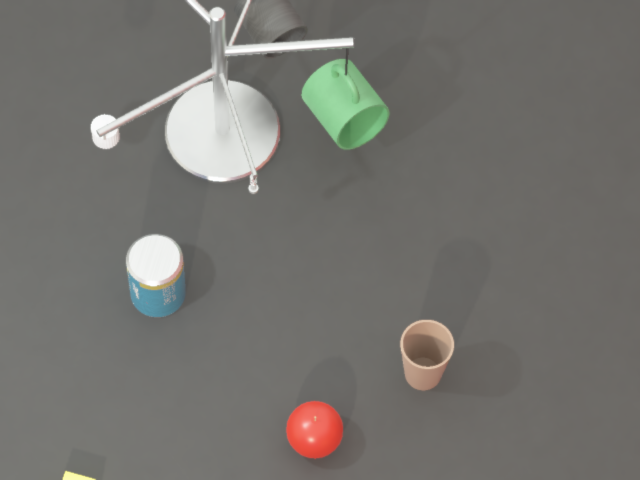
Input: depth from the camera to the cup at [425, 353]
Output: 3.11 m
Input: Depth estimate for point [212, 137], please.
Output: 3.24 m
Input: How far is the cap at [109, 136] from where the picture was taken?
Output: 3.07 m
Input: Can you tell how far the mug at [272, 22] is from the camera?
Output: 3.14 m
